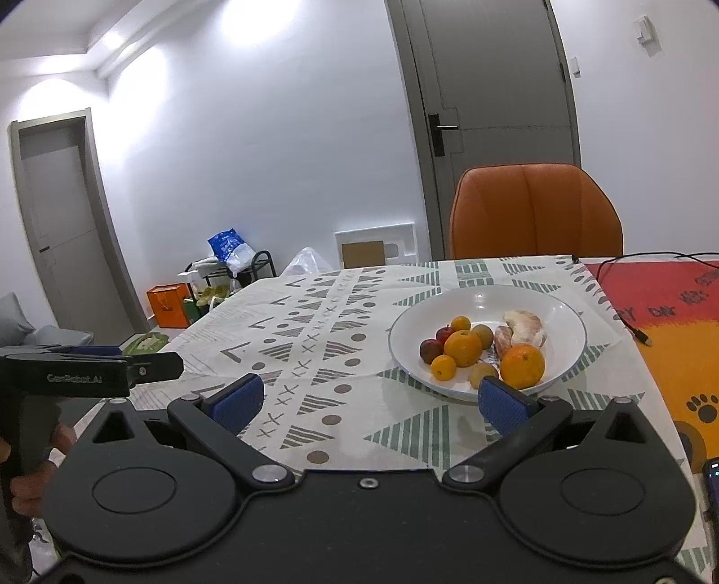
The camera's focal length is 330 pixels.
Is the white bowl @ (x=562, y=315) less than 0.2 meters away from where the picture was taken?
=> No.
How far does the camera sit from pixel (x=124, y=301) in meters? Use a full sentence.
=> The picture puts pixel (x=124, y=301) at a depth of 2.29 meters.
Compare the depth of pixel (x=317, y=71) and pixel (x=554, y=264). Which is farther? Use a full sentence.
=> Between pixel (x=317, y=71) and pixel (x=554, y=264), the more distant from the lens is pixel (x=317, y=71).
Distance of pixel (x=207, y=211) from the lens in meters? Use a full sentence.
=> In this image, the depth of pixel (x=207, y=211) is roughly 2.06 meters.
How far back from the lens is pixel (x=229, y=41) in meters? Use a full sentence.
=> Pixel (x=229, y=41) sits 1.51 meters from the camera.
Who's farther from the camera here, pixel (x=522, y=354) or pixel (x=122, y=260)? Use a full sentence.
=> For pixel (x=522, y=354) versus pixel (x=122, y=260), the deeper object is pixel (x=122, y=260).
